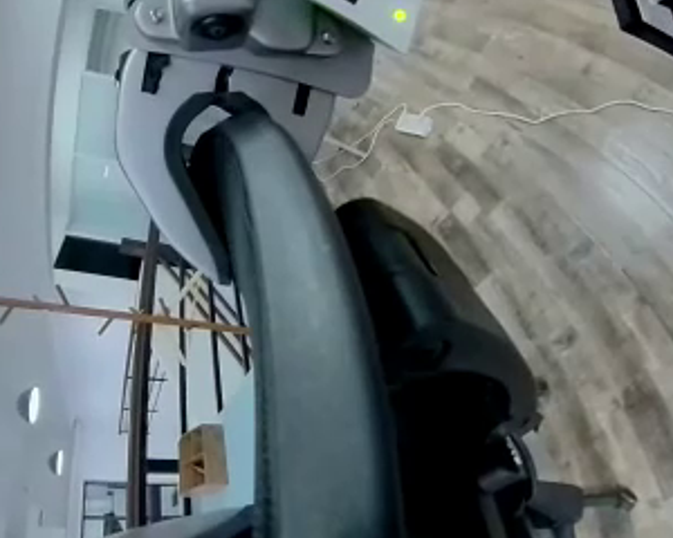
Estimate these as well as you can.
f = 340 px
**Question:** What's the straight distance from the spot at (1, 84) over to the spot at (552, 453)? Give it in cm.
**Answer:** 477.3 cm

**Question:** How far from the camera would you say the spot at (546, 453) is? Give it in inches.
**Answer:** 33.7 in

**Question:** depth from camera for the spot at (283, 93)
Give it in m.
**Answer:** 0.144 m

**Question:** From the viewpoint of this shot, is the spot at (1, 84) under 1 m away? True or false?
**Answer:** False

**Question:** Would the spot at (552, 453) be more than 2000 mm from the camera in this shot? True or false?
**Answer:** False

